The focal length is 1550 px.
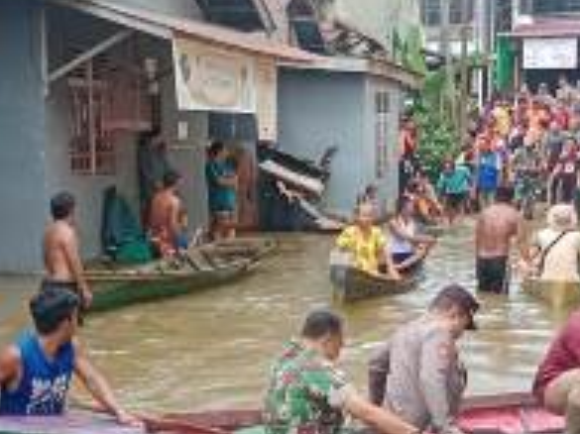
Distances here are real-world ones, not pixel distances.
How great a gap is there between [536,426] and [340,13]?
29.4m

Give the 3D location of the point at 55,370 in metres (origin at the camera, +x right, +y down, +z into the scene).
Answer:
(-1.26, 0.82, 8.31)

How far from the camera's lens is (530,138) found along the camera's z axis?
34980 millimetres

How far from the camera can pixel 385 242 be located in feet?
57.0

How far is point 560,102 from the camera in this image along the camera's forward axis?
4068 cm

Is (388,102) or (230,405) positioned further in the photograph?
(388,102)

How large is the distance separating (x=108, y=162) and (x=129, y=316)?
5769mm

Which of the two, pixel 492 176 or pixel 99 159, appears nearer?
pixel 99 159

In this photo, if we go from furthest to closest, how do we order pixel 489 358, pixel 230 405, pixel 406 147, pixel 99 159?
1. pixel 406 147
2. pixel 99 159
3. pixel 489 358
4. pixel 230 405

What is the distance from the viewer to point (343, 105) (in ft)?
89.2

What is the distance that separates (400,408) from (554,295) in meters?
7.92

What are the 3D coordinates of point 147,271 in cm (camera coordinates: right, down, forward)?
(-151, 59, 1649)

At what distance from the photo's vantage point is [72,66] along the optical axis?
60.5 ft

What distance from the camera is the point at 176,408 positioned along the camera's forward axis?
36.4 feet

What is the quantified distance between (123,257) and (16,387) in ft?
38.8

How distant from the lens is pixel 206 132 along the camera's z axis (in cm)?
2539

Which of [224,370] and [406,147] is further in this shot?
[406,147]

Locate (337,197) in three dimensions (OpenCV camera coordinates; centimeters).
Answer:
(84, -34, 2743)

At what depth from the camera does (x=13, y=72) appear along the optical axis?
1889 centimetres

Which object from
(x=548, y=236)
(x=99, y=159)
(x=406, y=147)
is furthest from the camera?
(x=406, y=147)

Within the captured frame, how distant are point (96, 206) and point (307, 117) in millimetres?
7640

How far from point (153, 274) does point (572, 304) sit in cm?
437

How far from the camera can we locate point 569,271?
53.0 feet
